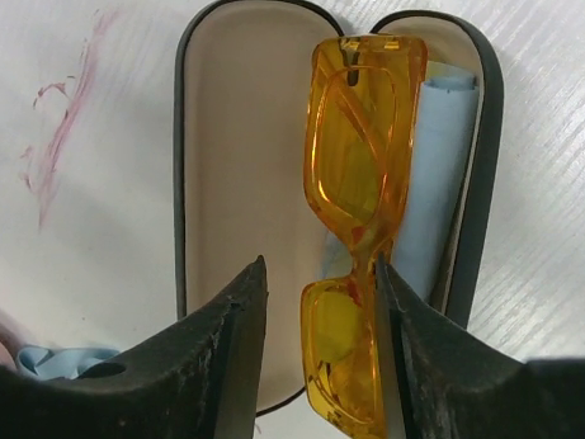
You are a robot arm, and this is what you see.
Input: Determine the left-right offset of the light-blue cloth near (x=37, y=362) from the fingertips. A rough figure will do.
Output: 16 centimeters to the left
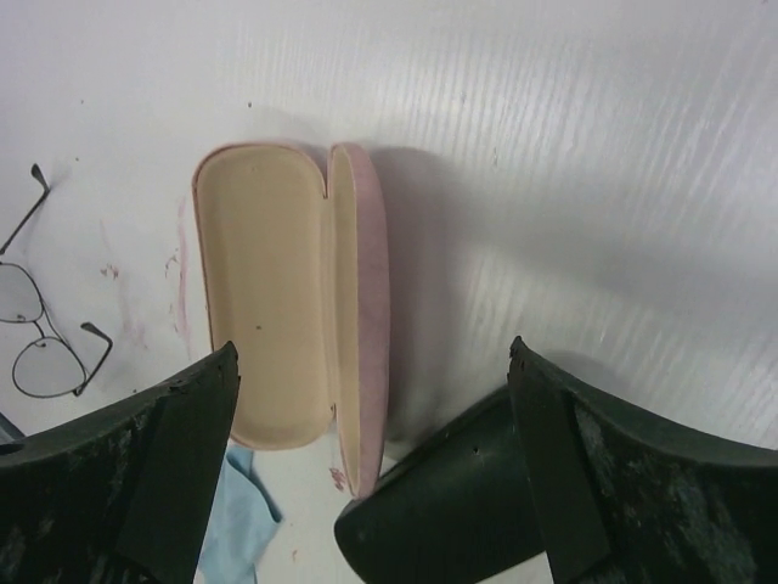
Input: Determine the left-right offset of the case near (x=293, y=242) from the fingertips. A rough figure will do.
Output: 4 centimeters to the left
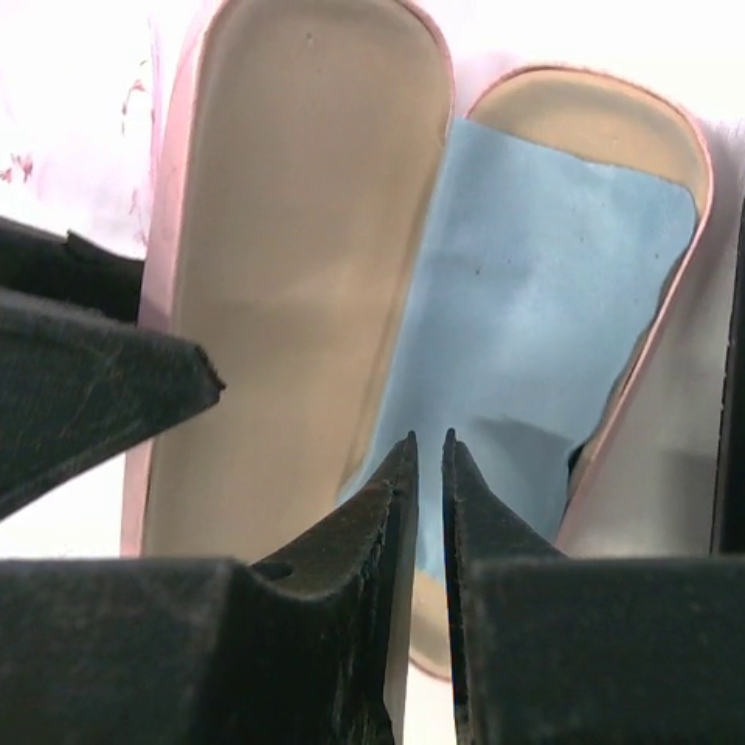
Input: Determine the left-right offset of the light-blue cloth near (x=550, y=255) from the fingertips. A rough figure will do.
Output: 3 centimeters to the right
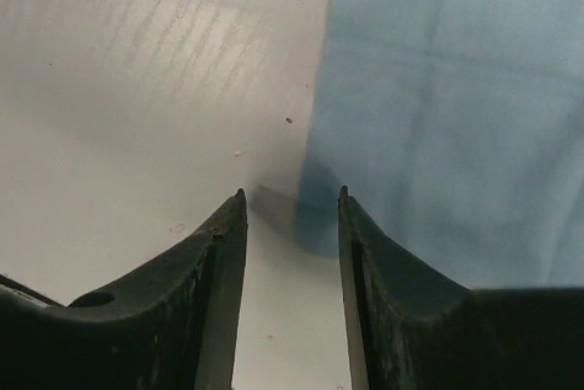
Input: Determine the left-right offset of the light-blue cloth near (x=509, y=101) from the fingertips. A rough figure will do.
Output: 6 centimeters to the right
